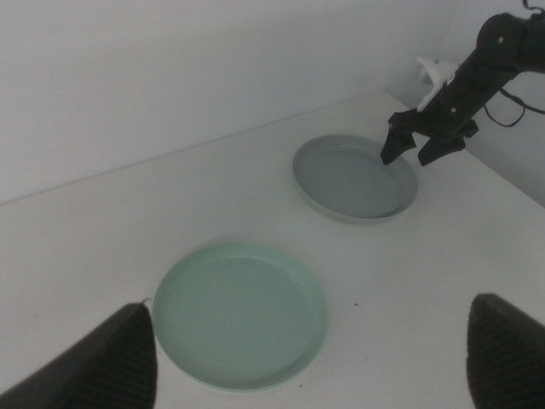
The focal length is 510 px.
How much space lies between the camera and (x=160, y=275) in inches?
23.42

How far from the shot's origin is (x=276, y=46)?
2.397ft

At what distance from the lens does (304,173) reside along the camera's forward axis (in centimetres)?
72.7

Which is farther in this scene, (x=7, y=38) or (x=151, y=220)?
(x=151, y=220)

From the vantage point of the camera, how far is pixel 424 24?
882 millimetres

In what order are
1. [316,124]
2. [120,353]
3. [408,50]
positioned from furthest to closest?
[408,50] > [316,124] > [120,353]

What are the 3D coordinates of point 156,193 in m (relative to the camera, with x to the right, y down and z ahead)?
(-0.153, -0.014, 0.687)

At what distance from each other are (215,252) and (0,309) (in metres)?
0.228

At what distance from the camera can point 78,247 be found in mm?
615

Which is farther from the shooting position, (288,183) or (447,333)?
(288,183)

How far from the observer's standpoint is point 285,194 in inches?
27.73

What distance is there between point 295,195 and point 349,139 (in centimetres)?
14.4

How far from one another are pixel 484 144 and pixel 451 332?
49.8 centimetres

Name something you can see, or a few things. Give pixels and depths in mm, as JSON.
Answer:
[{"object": "green bowl", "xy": [240, 312], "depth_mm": 565}, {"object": "grey bowl", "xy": [353, 180], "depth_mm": 731}]

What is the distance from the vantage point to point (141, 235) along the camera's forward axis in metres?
0.635

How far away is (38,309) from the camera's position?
553 mm

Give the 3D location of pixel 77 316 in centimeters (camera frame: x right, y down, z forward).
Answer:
(-20.3, 11.7, 55.1)

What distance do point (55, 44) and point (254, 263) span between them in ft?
1.063
